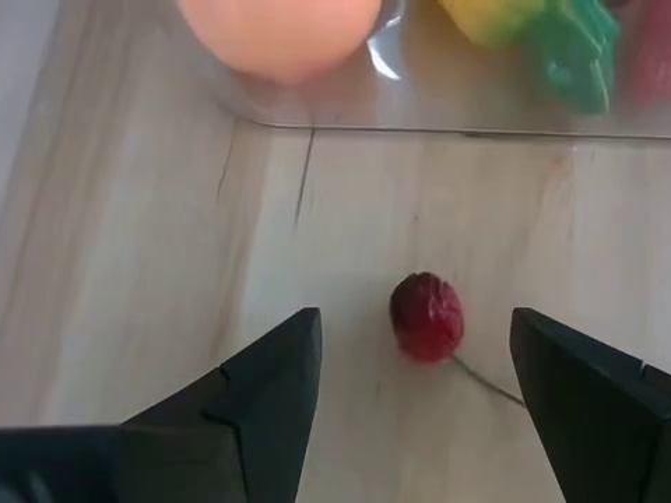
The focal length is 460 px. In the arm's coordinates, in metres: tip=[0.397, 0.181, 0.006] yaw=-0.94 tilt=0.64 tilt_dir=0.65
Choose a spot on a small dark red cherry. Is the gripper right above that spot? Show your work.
Small dark red cherry: pixel (427, 315)
Spot straight below the gripper: (428, 326)
Gap right in the image ≈ -0.001 m
Gap up in the image ≈ 0.002 m
Image right, in the arm's axes = (cos(yaw), sin(yaw)) = (cos(-0.94), sin(-0.94)) = (0.590, -0.808)
Image up, in the arm's axes = (-sin(yaw), cos(yaw)) = (0.808, 0.590)
Move = gap right × image right + gap up × image up = -0.001 × (0.590, -0.808) + 0.002 × (0.808, 0.590) = (0.001, 0.002) m
Goal = tip + move = (0.397, 0.181) + (0.001, 0.002) = (0.398, 0.183) m
Distance to move = √(0.001² + 0.002²) = 0.002 m
Lined up (within 0.02 m)? 0.002 < 0.02, so yes
